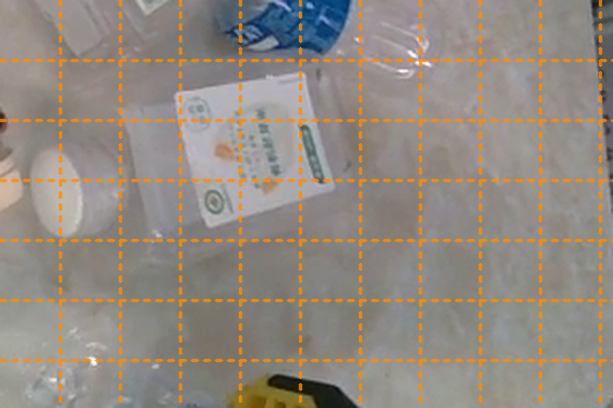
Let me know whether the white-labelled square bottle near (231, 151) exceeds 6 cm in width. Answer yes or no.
Yes
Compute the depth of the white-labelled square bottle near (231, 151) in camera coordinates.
37.3 cm
